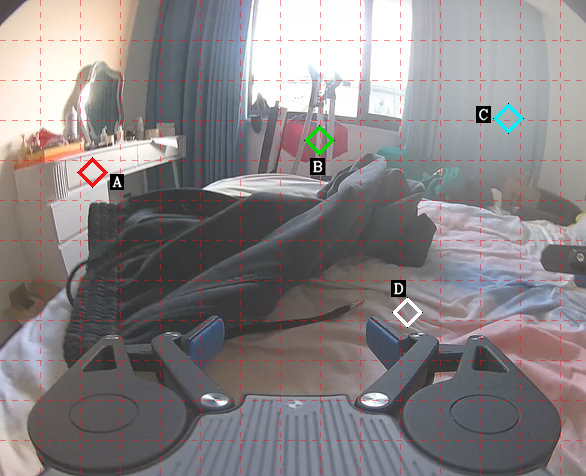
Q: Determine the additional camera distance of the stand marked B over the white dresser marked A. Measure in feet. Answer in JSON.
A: {"result_ft": 1.4}
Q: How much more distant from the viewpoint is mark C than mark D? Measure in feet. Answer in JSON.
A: {"result_ft": 3.6}
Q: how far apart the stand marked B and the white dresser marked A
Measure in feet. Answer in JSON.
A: {"result_ft": 3.8}
